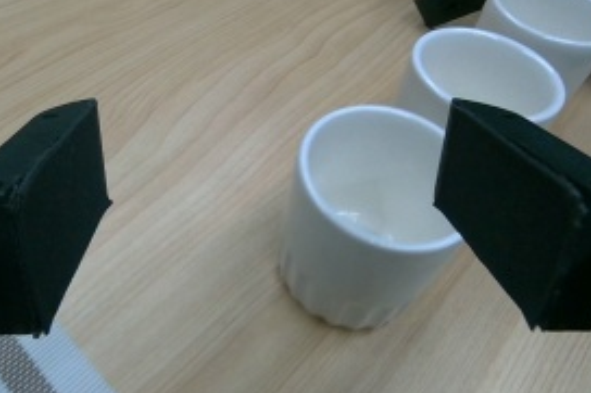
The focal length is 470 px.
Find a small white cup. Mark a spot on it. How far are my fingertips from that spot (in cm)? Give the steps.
Where the fingertips would meet: at (264, 125), depth ≈ 10.8 cm
Small white cup: at (472, 64), depth ≈ 22.4 cm
Ahead = object depth - fingertip depth = 22.4 - 10.8 = 11.6 cm
Right of the fingertips ≈ 10.5 cm
Down from the fingertips ≈ -3.4 cm
Straight-line distance = sqrt(ahead^2 + right^2 + down^2) = sqrt(11.6^2 + 10.5^2 + (-3.4)^2) = 16.0 cm
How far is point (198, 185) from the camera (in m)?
0.236
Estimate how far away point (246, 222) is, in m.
0.223
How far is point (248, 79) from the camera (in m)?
0.293
